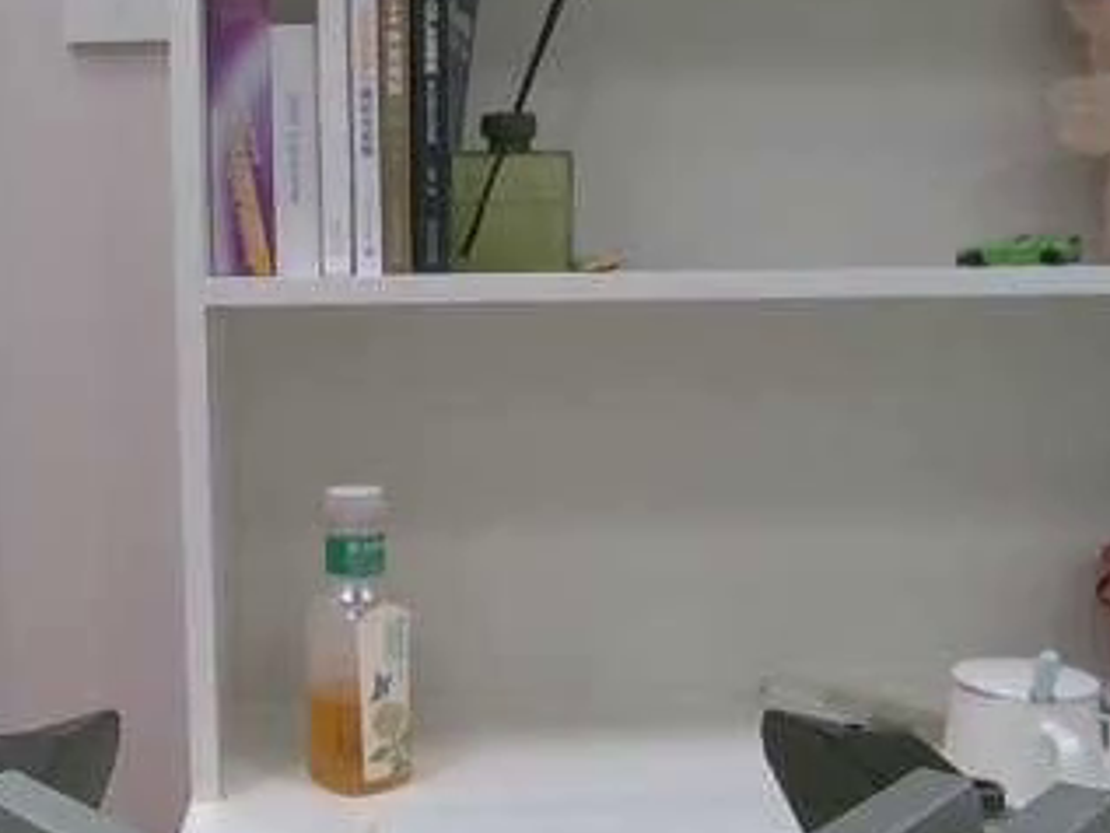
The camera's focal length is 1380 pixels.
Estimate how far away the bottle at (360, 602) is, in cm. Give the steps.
True size: about 20.0 cm
Opposite edges: (360, 488), (360, 792)
Apparent size = 792 - 488 = 304 px
Distance from the camera = focal length * true size / apparent size = 1380 * 20.0 / 304 = 90.8 cm
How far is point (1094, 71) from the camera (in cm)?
106.5
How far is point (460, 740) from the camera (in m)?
1.02
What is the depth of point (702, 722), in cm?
105.0
